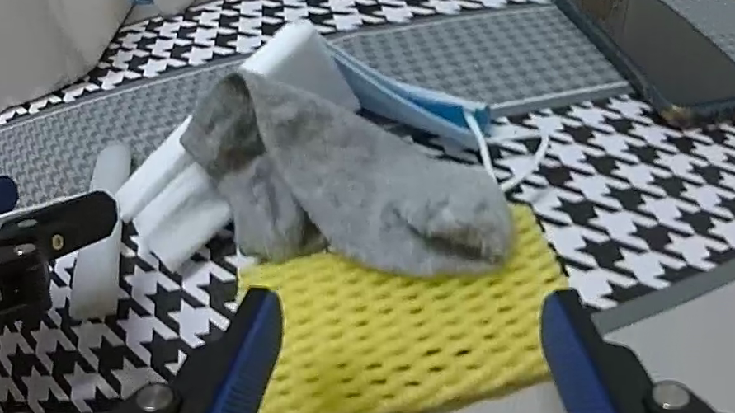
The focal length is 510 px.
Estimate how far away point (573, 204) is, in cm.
20.6
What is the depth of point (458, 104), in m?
0.218
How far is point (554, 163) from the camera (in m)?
0.225
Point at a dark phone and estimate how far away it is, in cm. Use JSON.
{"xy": [690, 82], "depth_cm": 24.4}
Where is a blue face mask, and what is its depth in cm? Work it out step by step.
Pixel: (443, 115)
Edges: (343, 75), (486, 131)
Size in pixels = √((486 − 343)² + (131 − 75)²) = 154 px
True size ≈ 7.0 cm
Depth = focal length × true size ÷ size in pixels = 510 × 7.0 ÷ 154 = 23.2 cm
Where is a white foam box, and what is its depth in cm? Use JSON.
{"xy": [7, 4], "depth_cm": 26.2}
